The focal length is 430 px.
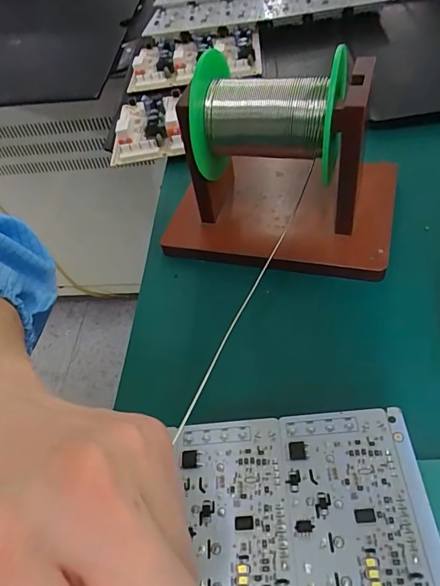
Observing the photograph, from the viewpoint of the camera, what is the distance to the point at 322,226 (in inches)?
10.22

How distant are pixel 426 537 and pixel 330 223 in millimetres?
169

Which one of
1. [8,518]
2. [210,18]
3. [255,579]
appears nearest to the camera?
[8,518]

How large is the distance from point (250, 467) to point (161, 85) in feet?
1.27

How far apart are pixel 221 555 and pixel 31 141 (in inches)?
32.89

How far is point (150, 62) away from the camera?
1.512 ft

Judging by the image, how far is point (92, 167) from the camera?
32.91 inches

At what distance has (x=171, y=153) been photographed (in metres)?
0.34

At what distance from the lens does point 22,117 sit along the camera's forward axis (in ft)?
2.56

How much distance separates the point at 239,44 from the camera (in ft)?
1.46

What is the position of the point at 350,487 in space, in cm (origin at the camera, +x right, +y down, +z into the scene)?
(4.7, 7.0, 15.4)

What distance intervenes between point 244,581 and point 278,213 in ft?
0.66

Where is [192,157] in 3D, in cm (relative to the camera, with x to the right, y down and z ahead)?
(-1.5, -7.5, 23.6)

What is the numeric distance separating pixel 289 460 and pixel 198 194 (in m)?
0.16

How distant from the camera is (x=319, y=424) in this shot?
170mm

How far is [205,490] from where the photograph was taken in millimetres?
162

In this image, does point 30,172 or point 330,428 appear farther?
point 30,172

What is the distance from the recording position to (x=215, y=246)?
267 millimetres

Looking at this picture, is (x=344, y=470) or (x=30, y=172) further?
(x=30, y=172)

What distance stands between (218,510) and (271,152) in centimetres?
18.3

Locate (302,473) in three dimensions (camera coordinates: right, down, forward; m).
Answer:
(0.031, 0.068, 0.160)

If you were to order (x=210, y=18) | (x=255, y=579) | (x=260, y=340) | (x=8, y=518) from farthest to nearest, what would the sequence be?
(x=210, y=18)
(x=260, y=340)
(x=255, y=579)
(x=8, y=518)

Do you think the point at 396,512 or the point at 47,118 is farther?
the point at 47,118
